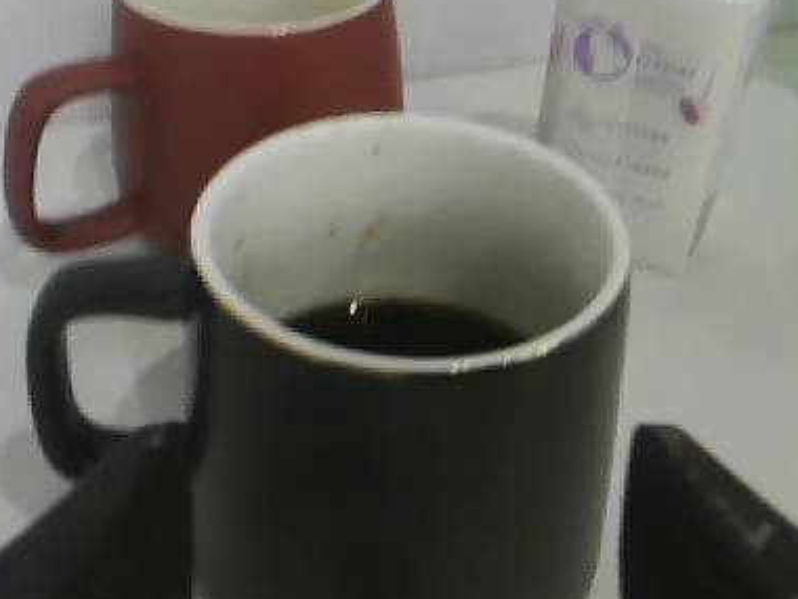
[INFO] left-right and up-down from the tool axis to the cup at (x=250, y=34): left 1.5 inches; up 0.9 inches
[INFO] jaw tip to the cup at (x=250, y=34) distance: 6.7 inches
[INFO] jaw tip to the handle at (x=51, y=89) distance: 7.5 inches
